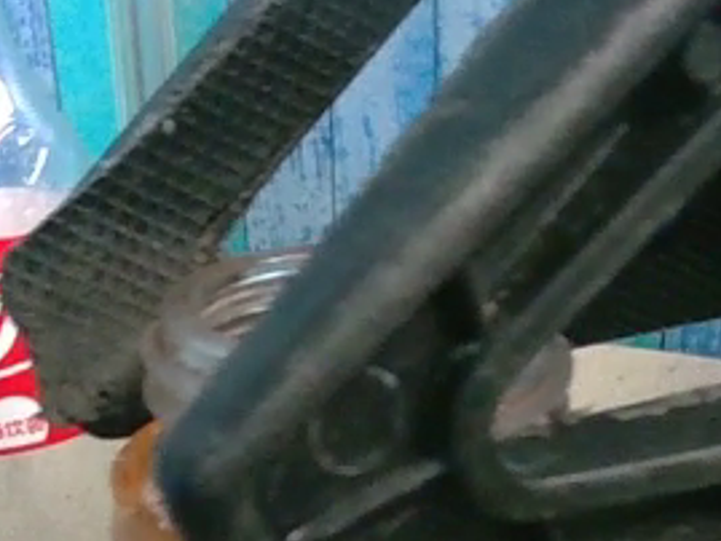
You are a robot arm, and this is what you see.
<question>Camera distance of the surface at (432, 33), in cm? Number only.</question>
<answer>73.3</answer>
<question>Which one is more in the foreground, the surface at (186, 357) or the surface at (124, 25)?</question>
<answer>surface at (186, 357)</answer>
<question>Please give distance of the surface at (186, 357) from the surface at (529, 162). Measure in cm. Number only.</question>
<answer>2.5</answer>
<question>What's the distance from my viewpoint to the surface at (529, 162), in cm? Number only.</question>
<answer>4.7</answer>
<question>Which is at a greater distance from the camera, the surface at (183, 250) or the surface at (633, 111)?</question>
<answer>surface at (183, 250)</answer>
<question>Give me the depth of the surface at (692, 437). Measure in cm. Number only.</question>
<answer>5.8</answer>
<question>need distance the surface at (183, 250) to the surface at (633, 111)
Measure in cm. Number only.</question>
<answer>3.7</answer>
